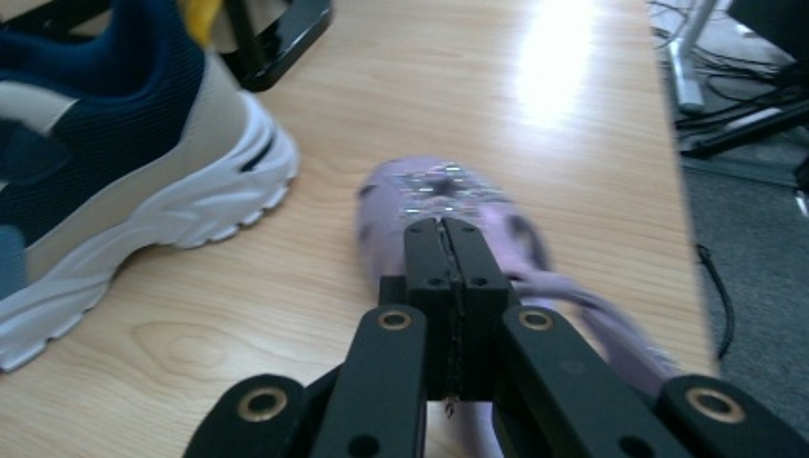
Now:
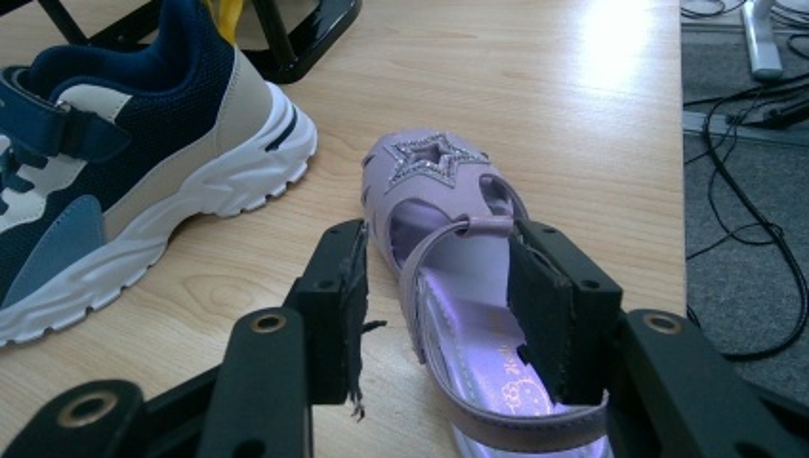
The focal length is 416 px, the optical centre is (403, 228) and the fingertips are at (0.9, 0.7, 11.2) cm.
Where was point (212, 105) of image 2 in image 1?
[179, 118]
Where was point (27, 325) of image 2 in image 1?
out of view
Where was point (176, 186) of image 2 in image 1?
[127, 212]
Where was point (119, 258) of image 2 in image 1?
[45, 303]
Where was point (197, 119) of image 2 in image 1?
[160, 133]
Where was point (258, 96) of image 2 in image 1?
[233, 109]
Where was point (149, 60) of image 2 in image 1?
[97, 57]
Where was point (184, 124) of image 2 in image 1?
[142, 139]
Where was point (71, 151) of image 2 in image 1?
out of view
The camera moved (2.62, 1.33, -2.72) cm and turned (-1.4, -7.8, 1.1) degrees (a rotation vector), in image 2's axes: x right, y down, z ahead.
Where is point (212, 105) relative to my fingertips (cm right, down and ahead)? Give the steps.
Match in image 1: (179, 118)
Lens distortion: small
Without the rotation = (179, 118) rotated by (1.4, 7.8, -1.1) degrees = (244, 118)
Shift in x = 244 - 212 = 32 px
Pixels from centre = 244 - 403 = -159 px
Depth = (focal length × move right - pixels from centre × move ahead) / shift = (416 × 2.62 - (-159) × (-2.72)) / 32 = (1089.92 - 432.48) / 32 = 657.44 / 32 = 20.5 cm
Right of the camera = (x - centre x) × depth / focal length = (212 - 403) × 20.5 / 416 = -9.4 cm
Down from the camera = (y - centre y) × depth / focal length = (105 - 228) × 20.5 / 416 = -6.1 cm
From the fingertips = (right, down, depth) - fingertips = (-9.4, -6.1, 20.5) - (0.9, 0.7, 11.2) = (-10.3, -6.8, 9.3) cm
Is that point where the fingertips would close? no
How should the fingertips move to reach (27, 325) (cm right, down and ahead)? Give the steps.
Match in image 1: out of view, so can't triangulate
Depth ≈ 19.9 cm
Right of the camera = (x - centre x) × depth / focal length = (27 - 403) × 19.9 / 416 = -18.0 cm
Down from the camera = (y - centre y) × depth / focal length = (325 - 228) × 19.9 / 416 = 4.6 cm
From the fingertips = (right, down, depth) - fingertips = (-18.0, 4.6, 19.9) - (0.9, 0.7, 11.2) = (-18.9, 3.9, 8.7) cm
Is that point where the fingertips would close? no
